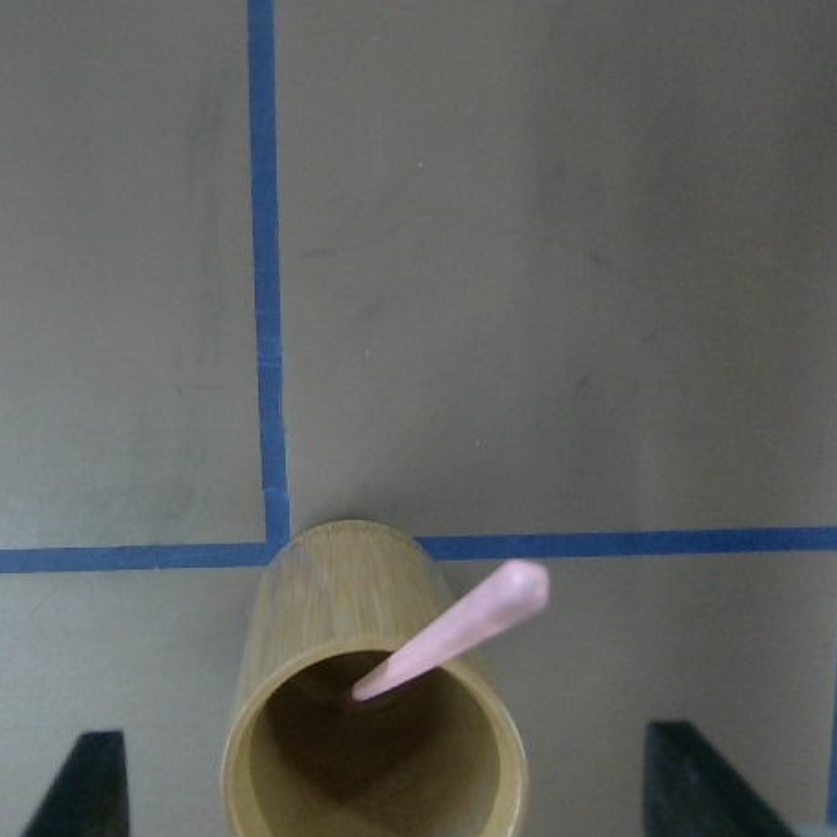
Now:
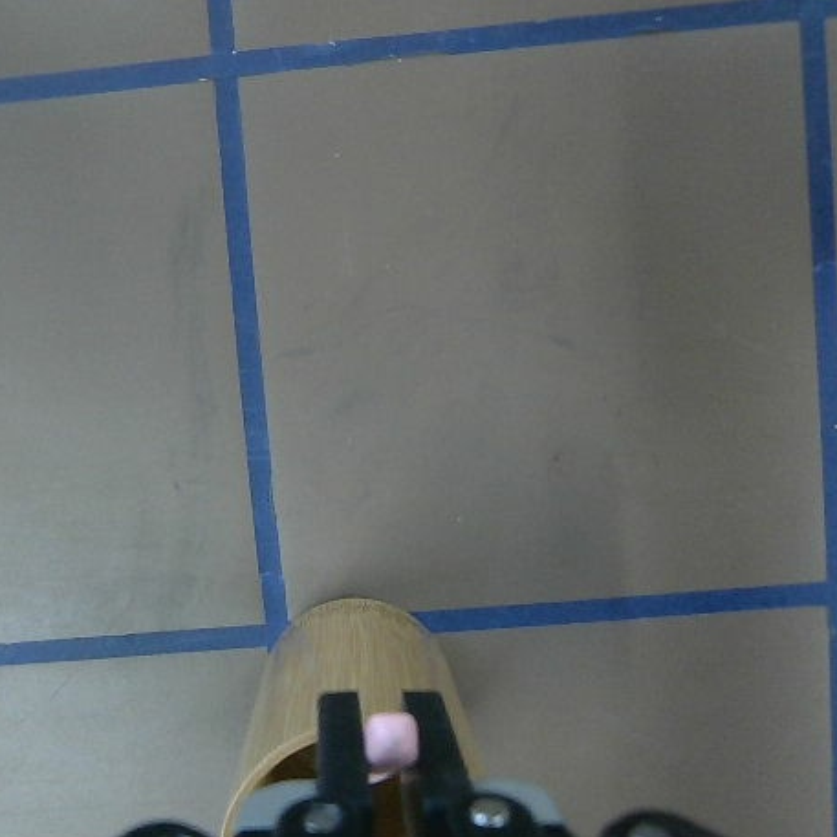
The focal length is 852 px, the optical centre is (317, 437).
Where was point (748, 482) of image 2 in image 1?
[776, 419]
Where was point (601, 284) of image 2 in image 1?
[644, 200]
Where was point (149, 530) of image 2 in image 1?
[147, 436]
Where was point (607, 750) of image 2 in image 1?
[610, 687]
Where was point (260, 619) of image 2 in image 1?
[261, 537]
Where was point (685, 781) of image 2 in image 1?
[687, 721]
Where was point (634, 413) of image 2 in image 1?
[667, 339]
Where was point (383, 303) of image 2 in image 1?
[413, 205]
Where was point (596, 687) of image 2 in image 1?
[604, 623]
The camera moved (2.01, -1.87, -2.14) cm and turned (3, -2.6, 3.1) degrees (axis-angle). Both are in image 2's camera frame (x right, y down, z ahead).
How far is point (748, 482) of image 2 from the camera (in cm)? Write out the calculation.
In image 1: (776, 419)
Lens distortion: small
With the camera's turn undone = (776, 419) rotated by (-3, 2.6, -3.1) degrees = (826, 437)
Parallax in x = 826 − 748 = 78 px
Pixels from centre = 826 − 317 = 509 px
Depth = (focal length × move right − pixels from centre × move ahead) / parallax = (852 × 2.01 − 509 × (-2.14)) / 78 = (1712.52 − (-1089.26)) / 78 = 2801.78 / 78 = 35.9 cm
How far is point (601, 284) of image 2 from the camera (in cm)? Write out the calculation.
In image 1: (644, 200)
Lens distortion: small
With the camera's turn undone = (644, 200) rotated by (-3, 2.6, -3.1) degrees = (672, 225)
Parallax in x = 672 − 601 = 71 px
Pixels from centre = 672 − 317 = 355 px
Depth = (focal length × move right − pixels from centre × move ahead) / parallax = (852 × 2.01 − 355 × (-2.14)) / 71 = (1712.52 − (-759.7)) / 71 = 2472.22 / 71 = 34.8 cm
